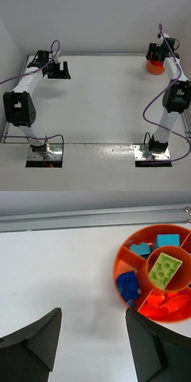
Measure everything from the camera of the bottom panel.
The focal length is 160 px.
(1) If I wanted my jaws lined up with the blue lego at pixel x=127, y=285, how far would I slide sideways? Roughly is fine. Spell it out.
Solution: Right two inches
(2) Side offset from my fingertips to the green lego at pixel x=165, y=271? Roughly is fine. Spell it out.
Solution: Right four inches
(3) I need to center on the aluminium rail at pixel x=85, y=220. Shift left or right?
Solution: Left
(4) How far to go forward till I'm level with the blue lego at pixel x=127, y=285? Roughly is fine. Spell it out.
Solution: Four inches
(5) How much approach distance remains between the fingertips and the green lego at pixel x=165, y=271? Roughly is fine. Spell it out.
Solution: Four inches
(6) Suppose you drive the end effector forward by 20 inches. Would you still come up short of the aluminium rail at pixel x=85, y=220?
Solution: Nope
